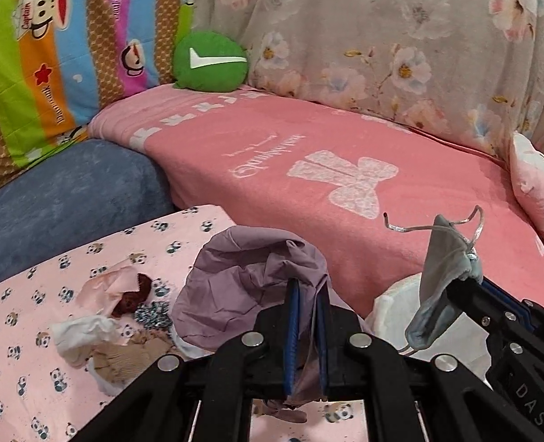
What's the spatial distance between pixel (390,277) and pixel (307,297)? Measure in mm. 422
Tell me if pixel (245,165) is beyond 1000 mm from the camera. nope
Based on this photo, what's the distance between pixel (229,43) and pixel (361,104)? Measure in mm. 660
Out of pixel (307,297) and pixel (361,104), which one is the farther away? pixel (361,104)
